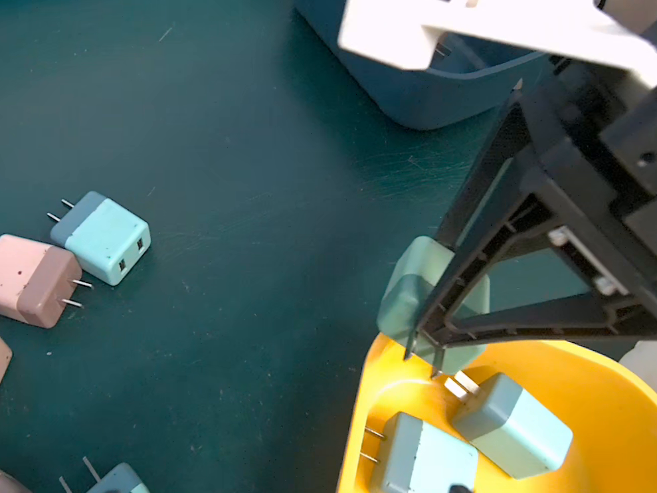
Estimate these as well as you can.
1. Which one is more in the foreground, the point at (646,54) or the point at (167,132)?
The point at (646,54).
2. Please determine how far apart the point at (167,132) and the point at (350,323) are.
190 mm.
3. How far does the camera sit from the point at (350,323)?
285 mm.
